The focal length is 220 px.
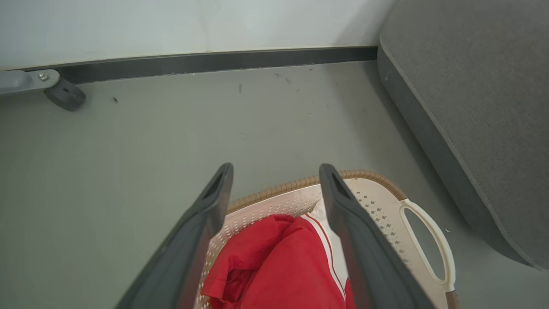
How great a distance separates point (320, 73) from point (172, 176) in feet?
1.521

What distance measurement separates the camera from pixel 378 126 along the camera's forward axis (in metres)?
0.553

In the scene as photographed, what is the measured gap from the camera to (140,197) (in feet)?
1.262

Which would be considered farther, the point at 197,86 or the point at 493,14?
the point at 197,86

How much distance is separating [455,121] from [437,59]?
12.0 cm

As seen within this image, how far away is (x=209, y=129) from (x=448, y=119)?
472mm

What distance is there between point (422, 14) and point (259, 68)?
36.8 cm

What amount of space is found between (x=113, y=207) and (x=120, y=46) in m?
0.321

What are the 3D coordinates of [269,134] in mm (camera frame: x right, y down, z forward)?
(-10, -46, 490)

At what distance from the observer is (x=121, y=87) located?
48.0cm

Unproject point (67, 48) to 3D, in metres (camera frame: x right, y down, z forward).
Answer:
(-0.403, -0.206, 0.401)

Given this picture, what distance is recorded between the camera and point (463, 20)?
0.341 m

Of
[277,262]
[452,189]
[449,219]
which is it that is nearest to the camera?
[277,262]

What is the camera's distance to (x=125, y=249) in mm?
343

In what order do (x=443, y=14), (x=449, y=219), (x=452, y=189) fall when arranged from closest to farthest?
(x=443, y=14) < (x=452, y=189) < (x=449, y=219)

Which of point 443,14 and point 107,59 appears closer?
point 443,14

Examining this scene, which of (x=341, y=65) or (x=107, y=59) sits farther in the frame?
(x=341, y=65)

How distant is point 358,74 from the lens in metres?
0.625

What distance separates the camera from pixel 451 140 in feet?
1.269

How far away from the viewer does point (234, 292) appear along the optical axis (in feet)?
0.942

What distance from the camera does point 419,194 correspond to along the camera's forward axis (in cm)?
48.5

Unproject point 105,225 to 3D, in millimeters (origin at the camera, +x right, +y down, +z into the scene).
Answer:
(-289, 123, 354)

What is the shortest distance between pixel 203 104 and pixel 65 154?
11.15 inches
